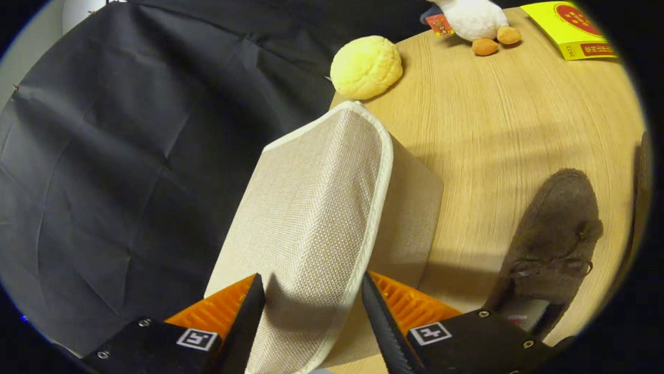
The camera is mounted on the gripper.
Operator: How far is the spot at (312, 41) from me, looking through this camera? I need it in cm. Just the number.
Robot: 72.0
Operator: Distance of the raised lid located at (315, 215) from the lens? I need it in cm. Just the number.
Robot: 13.8
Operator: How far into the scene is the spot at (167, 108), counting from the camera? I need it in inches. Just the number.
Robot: 23.2
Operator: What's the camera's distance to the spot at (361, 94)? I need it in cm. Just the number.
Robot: 43.8
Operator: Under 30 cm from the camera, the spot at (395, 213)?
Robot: yes
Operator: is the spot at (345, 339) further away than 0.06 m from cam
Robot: yes
